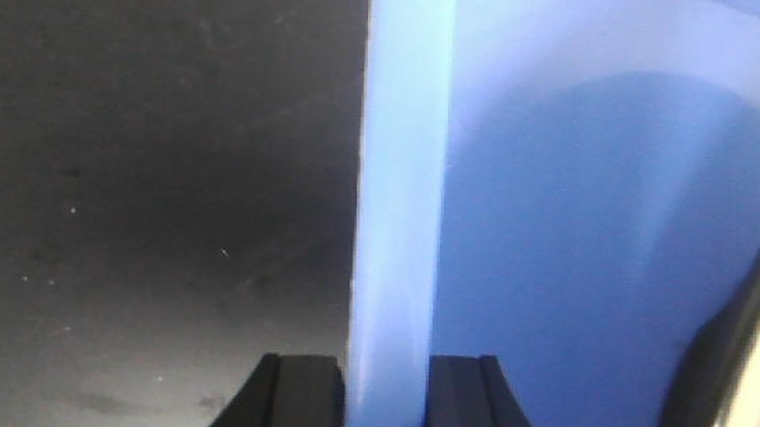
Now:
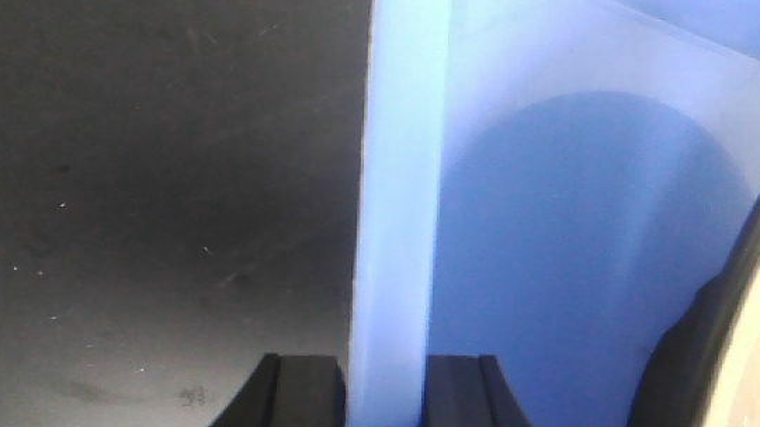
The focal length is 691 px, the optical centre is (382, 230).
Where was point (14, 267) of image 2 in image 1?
[24, 277]
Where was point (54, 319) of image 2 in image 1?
[67, 330]
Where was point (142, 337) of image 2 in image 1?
[160, 346]
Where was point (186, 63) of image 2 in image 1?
[198, 56]
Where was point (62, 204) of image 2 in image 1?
[72, 209]
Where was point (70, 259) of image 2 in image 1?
[83, 266]
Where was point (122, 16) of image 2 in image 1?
[130, 7]
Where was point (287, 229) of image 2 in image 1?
[308, 228]
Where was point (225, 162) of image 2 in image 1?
[242, 159]
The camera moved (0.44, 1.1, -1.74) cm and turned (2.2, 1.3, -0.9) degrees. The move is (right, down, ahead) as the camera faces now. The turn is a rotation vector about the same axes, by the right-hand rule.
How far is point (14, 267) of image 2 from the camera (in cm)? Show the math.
Same point in image 1: (24, 277)
Lens distortion: small
With the camera's turn undone = (24, 277) rotated by (-2.2, -1.3, 0.9) degrees = (2, 299)
Parallax in y = 299 − 267 = 32 px
Pixels from centre = 299 − 230 = 69 px
Depth = (focal length × move down − pixels from centre × move ahead) / parallax = (691 × 1.1 − 69 × (-1.74)) / 32 = (760.1 − (-120.06)) / 32 = 880.16 / 32 = 27.5 cm
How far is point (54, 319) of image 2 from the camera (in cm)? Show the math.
Same point in image 1: (67, 330)
Lens distortion: small
With the camera's turn undone = (67, 330) rotated by (-2.2, -1.3, 0.9) degrees = (44, 353)
Parallax in y = 353 − 319 = 34 px
Pixels from centre = 353 − 230 = 123 px
Depth = (focal length × move down − pixels from centre × move ahead) / parallax = (691 × 1.1 − 123 × (-1.74)) / 34 = (760.1 − (-214.02)) / 34 = 974.12 / 34 = 28.7 cm
